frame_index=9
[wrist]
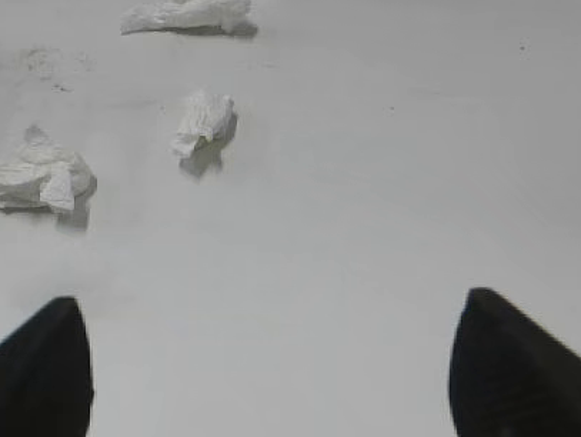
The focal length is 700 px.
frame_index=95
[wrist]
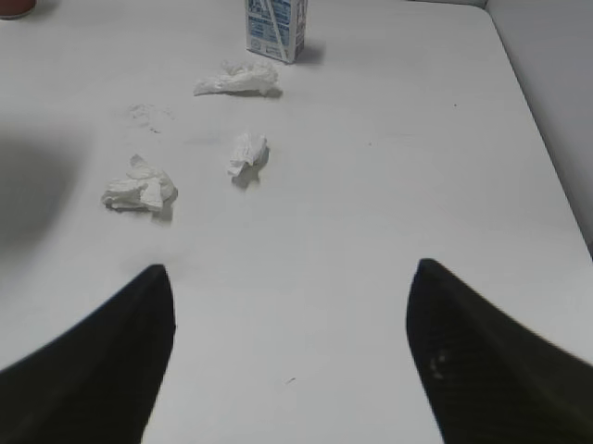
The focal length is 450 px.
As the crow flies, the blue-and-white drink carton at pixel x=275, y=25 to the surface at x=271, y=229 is 25 cm.
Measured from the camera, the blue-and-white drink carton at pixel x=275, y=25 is 52 cm away.
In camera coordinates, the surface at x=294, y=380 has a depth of 32 cm.
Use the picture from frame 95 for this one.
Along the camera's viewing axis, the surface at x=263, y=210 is 41 cm out.
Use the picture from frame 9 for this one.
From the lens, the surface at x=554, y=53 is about 50 cm away.
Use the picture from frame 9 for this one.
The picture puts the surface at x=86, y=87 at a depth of 48 cm.
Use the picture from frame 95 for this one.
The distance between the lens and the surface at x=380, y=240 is 40 cm.
